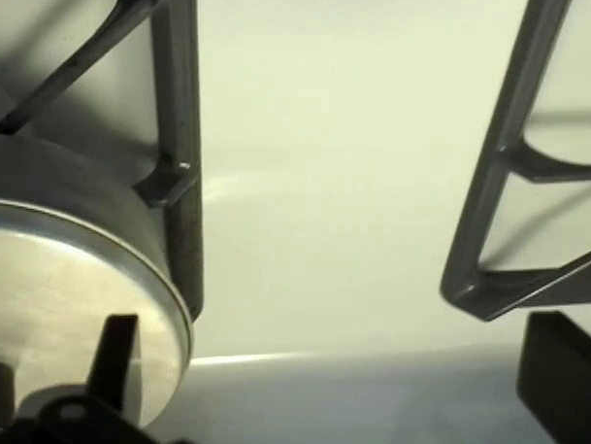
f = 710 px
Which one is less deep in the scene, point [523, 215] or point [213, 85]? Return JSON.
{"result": "point [213, 85]"}
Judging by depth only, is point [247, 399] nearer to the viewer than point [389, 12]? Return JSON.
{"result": false}
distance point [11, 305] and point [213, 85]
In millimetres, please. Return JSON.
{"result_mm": 133}
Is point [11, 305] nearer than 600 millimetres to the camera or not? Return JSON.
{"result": true}
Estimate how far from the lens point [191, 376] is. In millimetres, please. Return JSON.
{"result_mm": 462}
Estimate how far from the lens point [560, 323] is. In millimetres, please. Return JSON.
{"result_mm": 154}
